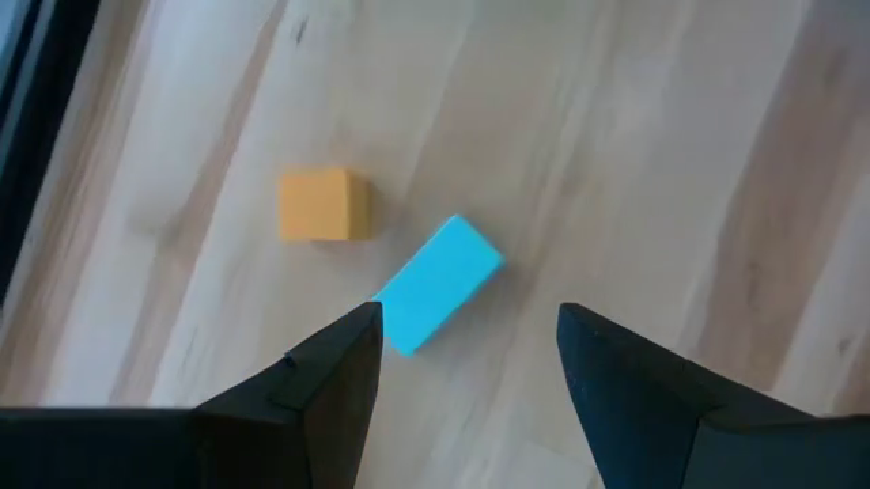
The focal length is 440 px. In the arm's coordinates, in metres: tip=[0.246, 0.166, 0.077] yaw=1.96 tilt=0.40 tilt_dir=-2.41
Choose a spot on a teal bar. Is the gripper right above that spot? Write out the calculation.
Teal bar: pixel (435, 283)
Going straight down, the gripper lands at: (489, 296)
Offset right in the picture ~ -0.022 m
Offset up in the picture ~ 0.007 m
Picture right, in the arm's axes = (cos(yaw), sin(yaw)) = (cos(1.96), sin(1.96)) = (-0.379, 0.925)
Picture up, in the arm's axes = (-sin(yaw), cos(yaw)) = (-0.925, -0.379)
Move = offset right * picture right + offset up * picture up = -0.022 * (-0.379, 0.925) + 0.007 * (-0.925, -0.379) = (0.002, -0.023) m
New position = tip + move = (0.246, 0.166) + (0.002, -0.023) = (0.248, 0.143) m
Length of the move = sqrt(0.002**2 + (-0.023)**2) = 0.023 m
Lined up (within 0.02 m)? 0.023 >= 0.02, so no
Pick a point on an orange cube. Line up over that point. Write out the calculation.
Orange cube: pixel (322, 204)
Going straight down, the gripper lands at: (489, 296)
Offset right in the picture ~ -0.066 m
Offset up in the picture ~ 0.039 m
Picture right, in the arm's axes = (cos(yaw), sin(yaw)) = (cos(1.96), sin(1.96)) = (-0.379, 0.925)
Picture up, in the arm's axes = (-sin(yaw), cos(yaw)) = (-0.925, -0.379)
Move = offset right * picture right + offset up * picture up = -0.066 * (-0.379, 0.925) + 0.039 * (-0.925, -0.379) = (-0.011, -0.076) m
New position = tip + move = (0.246, 0.166) + (-0.011, -0.076) = (0.235, 0.090) m
Length of the move = sqrt((-0.011)**2 + (-0.076)**2) = 0.077 m
Lined up before the move (within 0.02 m)? 0.077 >= 0.02, so no
